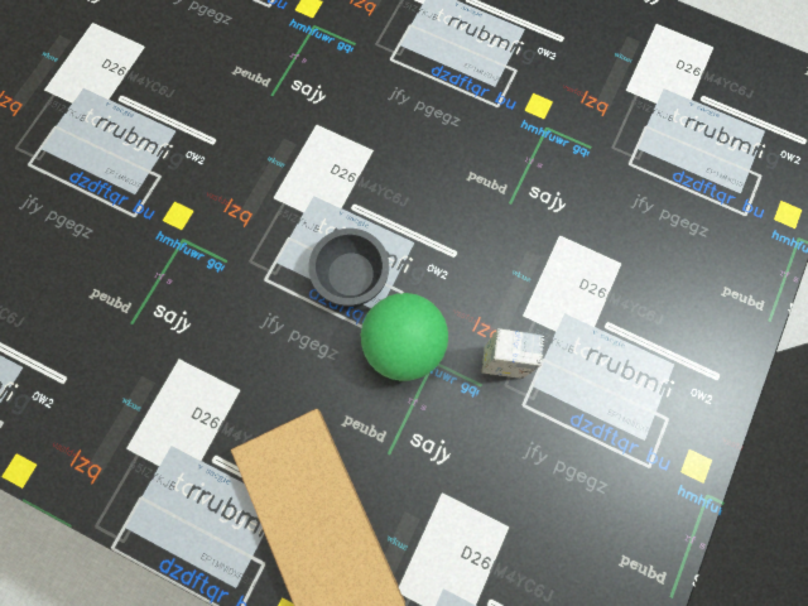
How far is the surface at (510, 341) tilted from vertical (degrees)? 90°
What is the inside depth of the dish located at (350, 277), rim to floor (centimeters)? 1.9 cm
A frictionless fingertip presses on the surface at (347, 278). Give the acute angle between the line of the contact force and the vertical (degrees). 0°
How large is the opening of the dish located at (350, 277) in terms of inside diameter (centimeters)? 4.5 cm
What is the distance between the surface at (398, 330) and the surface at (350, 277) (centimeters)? 8.1 cm
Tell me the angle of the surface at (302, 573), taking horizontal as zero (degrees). 0°
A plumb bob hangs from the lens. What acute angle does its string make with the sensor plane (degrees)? 76°
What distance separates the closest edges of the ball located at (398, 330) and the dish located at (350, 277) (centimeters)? 0.8 cm
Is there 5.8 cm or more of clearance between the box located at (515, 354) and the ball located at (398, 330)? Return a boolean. false
